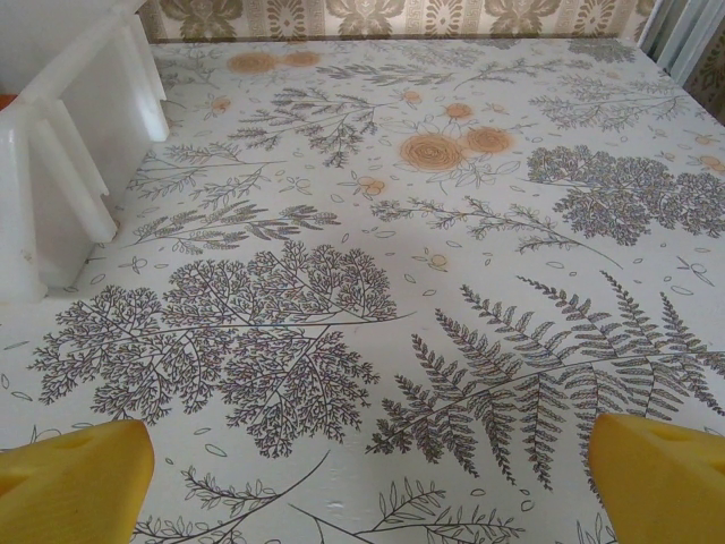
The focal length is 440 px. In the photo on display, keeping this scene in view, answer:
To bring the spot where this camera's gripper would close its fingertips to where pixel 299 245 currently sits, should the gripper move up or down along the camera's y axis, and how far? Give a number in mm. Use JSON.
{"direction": "up", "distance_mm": 49}

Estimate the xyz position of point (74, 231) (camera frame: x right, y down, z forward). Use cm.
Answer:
(-13.5, -1.8, 20.2)

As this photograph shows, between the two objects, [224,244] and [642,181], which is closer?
[224,244]

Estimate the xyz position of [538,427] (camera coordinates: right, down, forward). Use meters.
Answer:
(0.066, 0.060, 0.169)

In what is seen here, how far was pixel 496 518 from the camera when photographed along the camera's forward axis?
5.84 inches

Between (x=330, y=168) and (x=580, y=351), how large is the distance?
0.171 metres

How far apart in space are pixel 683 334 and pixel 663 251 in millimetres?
53

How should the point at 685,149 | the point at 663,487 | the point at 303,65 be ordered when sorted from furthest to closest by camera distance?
the point at 303,65
the point at 685,149
the point at 663,487

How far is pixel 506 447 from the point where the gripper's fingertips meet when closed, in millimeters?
92

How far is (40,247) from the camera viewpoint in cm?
18.0

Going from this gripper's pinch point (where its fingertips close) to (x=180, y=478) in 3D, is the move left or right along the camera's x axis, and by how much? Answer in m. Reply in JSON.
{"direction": "left", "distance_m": 0.067}

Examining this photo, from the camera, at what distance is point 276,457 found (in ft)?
0.525

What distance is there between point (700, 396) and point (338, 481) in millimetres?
150

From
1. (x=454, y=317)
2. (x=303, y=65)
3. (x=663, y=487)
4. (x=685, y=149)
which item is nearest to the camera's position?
(x=663, y=487)

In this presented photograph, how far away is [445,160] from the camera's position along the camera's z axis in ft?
0.914

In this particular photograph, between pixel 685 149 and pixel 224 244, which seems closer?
pixel 224 244

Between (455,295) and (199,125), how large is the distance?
0.211 meters

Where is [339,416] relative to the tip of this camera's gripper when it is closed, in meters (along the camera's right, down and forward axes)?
(-0.011, 0.020, 0.077)

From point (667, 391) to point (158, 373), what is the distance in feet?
0.687

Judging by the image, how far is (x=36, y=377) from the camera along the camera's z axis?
0.178 meters

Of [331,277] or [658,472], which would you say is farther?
[331,277]

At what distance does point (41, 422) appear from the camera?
16.7 cm

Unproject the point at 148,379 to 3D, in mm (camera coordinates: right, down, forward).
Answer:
(-88, 44, 179)

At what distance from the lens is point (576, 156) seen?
284 mm

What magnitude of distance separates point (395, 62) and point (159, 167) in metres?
0.209

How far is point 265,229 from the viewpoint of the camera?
0.773 ft

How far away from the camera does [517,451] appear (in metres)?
0.163
